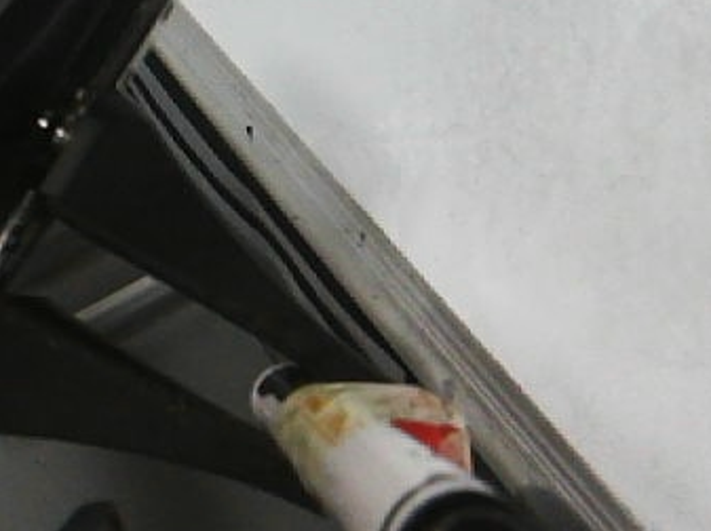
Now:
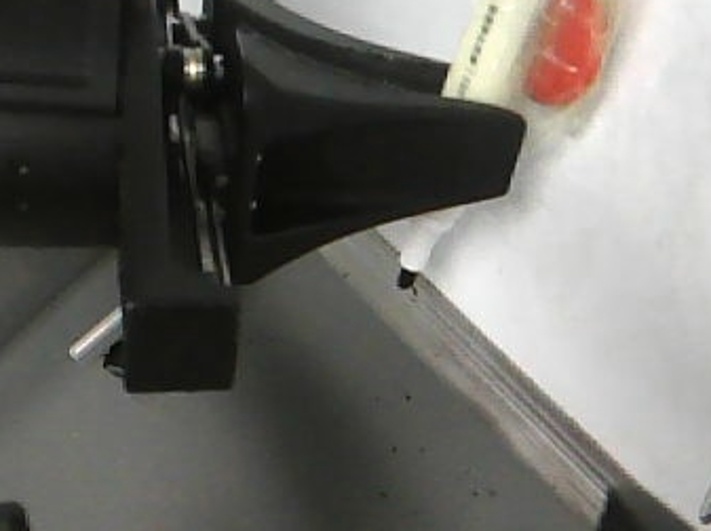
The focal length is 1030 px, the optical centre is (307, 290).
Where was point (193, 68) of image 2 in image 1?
moved
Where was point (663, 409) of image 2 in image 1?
[584, 351]
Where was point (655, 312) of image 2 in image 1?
[591, 254]
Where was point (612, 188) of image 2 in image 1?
[569, 134]
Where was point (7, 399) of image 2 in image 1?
out of view
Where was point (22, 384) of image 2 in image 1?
out of view
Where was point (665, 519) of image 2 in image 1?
on the gripper
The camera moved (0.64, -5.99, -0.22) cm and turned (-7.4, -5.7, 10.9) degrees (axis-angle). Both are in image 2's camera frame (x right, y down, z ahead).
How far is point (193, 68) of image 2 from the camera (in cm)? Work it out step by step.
In image 1: it moved, so can't triangulate
Depth by eye: about 20.6 cm
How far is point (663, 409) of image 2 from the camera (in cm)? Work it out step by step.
In image 1: (584, 351)
Lens distortion: small
Corrected for the turn = (584, 351) rotated by (7.4, 5.7, -10.9) degrees = (692, 153)
Parallax in y = 153 - 409 = -256 px
Pixels from centre = 153 - 290 = -137 px
Depth = (focal length * move down - pixels from centre * move ahead) / parallax = (1030 * (-5.99) - (-137) * (-0.22)) / (-256) = (-6169.7 - 30.14) / (-256) = -6199.84 / (-256) = 24.2 cm
